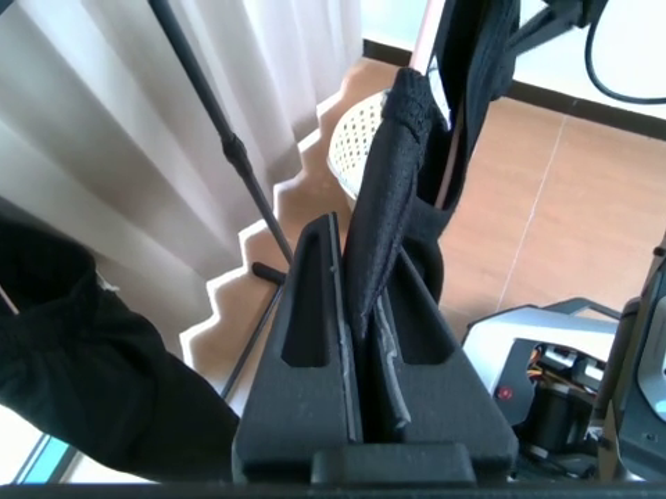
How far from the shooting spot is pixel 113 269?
0.905m

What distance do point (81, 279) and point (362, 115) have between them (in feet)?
3.560

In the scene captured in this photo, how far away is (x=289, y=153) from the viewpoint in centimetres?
136.1

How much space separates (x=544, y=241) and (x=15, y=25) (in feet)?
4.538

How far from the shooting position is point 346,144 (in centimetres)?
139.5

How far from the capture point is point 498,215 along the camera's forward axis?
1466 mm

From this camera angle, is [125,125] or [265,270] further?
[265,270]

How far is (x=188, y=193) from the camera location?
101.8cm

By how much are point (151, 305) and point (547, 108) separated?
144.5cm

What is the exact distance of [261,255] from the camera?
151.0cm

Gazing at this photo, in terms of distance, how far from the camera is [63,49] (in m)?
0.610

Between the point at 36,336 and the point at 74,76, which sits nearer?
the point at 36,336

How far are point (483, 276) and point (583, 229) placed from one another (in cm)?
33.9

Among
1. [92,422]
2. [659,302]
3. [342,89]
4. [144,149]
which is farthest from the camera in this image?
[342,89]

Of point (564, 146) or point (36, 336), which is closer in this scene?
point (36, 336)

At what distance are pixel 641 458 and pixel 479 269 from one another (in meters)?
1.012

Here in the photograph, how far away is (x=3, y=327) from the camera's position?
332 mm

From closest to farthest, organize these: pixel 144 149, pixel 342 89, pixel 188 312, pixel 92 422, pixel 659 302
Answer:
pixel 92 422, pixel 659 302, pixel 144 149, pixel 188 312, pixel 342 89

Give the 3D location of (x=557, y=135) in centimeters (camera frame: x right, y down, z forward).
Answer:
(75.5, -38.8, 154.7)

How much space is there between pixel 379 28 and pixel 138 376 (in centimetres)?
165.7

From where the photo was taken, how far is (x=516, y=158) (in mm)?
1539

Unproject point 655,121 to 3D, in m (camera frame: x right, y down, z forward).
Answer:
(1.003, -0.400, 1.433)

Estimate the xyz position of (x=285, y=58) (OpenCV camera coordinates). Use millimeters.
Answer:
(-119, -468, 1094)
